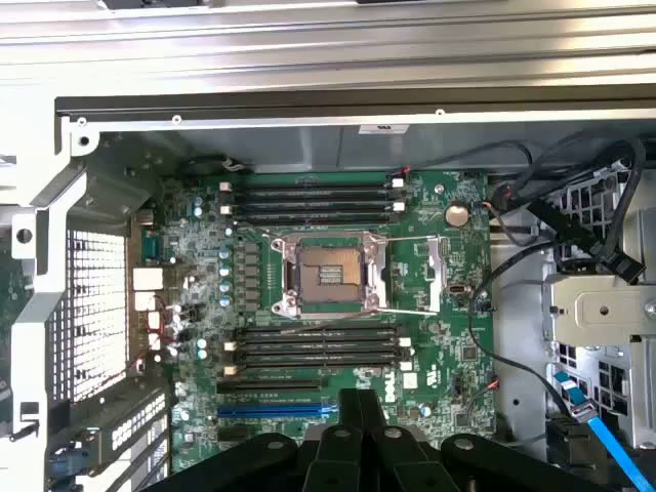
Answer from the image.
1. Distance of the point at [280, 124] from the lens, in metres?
Approximately 0.210 metres.
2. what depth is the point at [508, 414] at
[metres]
Approximately 0.365 metres.
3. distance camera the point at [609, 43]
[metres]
Approximately 0.366 metres.
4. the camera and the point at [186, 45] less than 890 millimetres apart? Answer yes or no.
Yes.
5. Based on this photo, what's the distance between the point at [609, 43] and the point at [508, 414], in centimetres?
Approximately 35.2 centimetres.
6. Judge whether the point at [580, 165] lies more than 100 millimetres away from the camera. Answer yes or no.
Yes.
